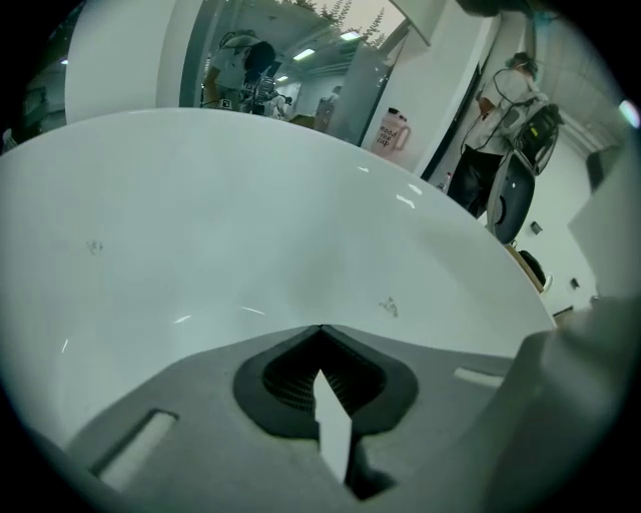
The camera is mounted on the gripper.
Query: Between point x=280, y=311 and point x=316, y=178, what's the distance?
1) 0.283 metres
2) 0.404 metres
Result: 1
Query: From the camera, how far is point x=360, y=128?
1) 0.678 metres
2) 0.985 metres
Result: 1
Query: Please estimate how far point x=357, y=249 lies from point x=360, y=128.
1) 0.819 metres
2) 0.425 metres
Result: 1
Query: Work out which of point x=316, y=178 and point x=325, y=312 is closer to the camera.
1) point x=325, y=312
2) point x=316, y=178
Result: 2
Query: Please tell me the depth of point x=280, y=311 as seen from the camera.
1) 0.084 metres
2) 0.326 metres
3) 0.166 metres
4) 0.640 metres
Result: 2
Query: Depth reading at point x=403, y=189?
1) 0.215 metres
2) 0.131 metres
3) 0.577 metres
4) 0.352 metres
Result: 1
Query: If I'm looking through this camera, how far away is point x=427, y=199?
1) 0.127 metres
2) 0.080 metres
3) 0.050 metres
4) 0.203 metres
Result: 4
